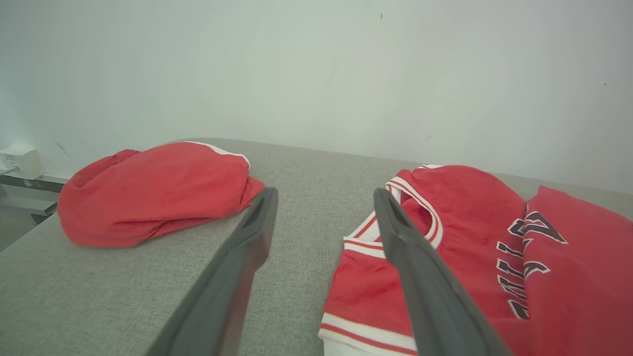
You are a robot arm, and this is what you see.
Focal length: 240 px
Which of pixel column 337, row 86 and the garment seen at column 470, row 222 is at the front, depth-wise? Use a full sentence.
Checking pixel column 337, row 86 against the garment seen at column 470, row 222, the one with less depth is the garment seen at column 470, row 222.
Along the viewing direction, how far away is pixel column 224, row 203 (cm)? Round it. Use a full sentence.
Along the camera's viewing axis, pixel column 224, row 203 is 24 centimeters out.
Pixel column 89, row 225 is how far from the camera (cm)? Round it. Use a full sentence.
The distance between the lens and pixel column 89, row 225 is 21 centimeters.
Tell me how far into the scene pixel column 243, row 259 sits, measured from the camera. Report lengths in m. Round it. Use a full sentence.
From the viewpoint of this photo, pixel column 243, row 259 is 0.07 meters away.
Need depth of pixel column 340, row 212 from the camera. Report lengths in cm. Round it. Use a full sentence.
The distance from the camera to pixel column 340, row 212 is 28 centimeters.
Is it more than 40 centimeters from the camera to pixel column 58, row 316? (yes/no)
no
